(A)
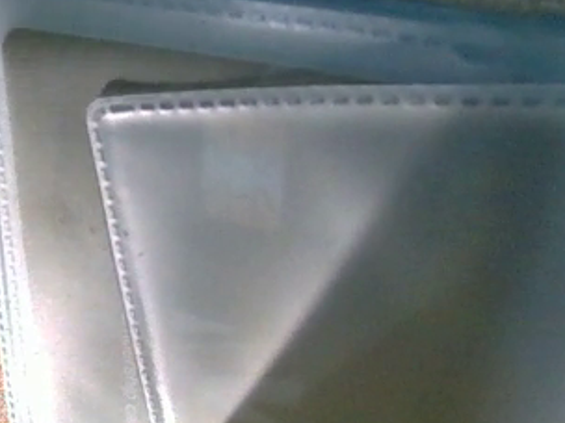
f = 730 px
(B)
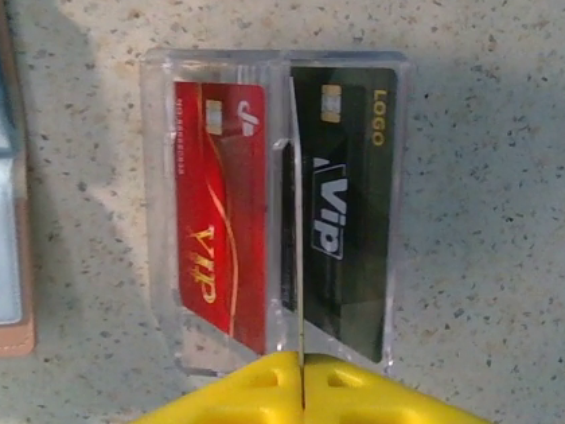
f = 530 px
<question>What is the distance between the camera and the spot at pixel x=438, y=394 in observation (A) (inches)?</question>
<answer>2.9 in.</answer>
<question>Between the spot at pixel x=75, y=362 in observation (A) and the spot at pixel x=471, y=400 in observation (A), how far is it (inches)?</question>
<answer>They're about 2.1 in apart.</answer>
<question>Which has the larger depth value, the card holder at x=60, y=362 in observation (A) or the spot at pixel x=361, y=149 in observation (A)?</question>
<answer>That would be the card holder at x=60, y=362 in observation (A).</answer>
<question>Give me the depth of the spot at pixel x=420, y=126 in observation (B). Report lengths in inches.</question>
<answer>Estimated at 7.9 in.</answer>
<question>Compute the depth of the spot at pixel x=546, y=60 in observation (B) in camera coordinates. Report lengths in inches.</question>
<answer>That's 7.7 in.</answer>
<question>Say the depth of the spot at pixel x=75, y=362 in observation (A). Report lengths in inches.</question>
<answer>The spot at pixel x=75, y=362 in observation (A) sits about 3.8 in away.</answer>
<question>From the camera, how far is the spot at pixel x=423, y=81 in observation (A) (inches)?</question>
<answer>I'd estimate 2.6 in.</answer>
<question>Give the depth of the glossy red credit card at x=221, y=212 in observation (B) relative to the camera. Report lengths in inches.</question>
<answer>Close to 6.9 in.</answer>
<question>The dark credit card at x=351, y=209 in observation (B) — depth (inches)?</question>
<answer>Estimated at 6.1 in.</answer>
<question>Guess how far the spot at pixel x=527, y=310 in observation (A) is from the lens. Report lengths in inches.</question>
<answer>2.7 in.</answer>
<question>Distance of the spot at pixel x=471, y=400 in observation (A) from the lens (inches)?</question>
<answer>It's about 2.9 in away.</answer>
